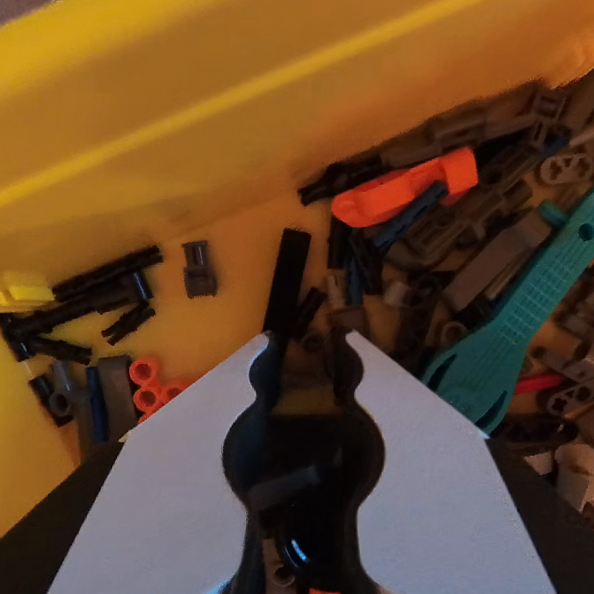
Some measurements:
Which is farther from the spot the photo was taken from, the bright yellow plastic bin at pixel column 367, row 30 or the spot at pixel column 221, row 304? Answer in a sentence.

It's the spot at pixel column 221, row 304.

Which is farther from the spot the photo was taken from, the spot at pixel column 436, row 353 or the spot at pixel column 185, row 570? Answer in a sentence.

It's the spot at pixel column 436, row 353.

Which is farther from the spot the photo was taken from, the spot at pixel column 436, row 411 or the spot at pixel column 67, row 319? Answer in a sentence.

It's the spot at pixel column 67, row 319.

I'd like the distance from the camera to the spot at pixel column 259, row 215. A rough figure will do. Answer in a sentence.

I'd estimate 16 cm.

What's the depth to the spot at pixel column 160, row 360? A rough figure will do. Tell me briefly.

Roughly 16 cm from the viewpoint.

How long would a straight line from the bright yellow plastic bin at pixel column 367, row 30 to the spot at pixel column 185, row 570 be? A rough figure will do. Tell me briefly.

About 8 cm.

